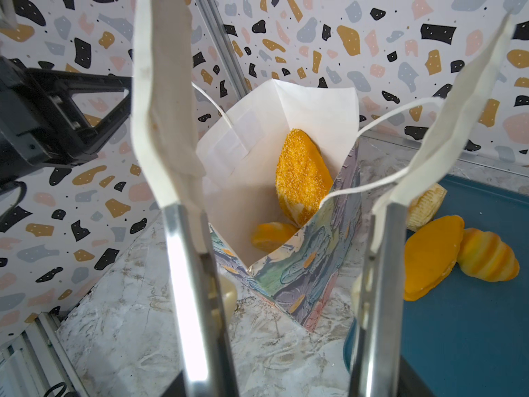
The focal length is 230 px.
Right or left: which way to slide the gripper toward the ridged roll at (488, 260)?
right
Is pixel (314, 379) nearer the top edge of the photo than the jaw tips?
no
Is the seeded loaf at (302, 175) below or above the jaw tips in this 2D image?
above
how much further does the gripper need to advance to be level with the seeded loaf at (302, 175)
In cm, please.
24.3
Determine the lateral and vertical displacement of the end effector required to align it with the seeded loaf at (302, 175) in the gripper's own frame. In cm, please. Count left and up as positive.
(-1.2, -2.3)
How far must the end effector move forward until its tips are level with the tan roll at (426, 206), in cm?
25.3
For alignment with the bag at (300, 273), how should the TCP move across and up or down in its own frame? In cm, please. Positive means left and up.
(-0.7, -8.6)
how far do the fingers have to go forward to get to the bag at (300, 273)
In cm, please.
13.1
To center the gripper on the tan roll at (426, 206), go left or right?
right
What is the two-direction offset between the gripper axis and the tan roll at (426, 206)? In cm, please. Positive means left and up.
(-20.3, -7.4)
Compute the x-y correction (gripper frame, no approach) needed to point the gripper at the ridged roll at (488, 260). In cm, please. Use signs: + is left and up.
(-27.4, -12.4)
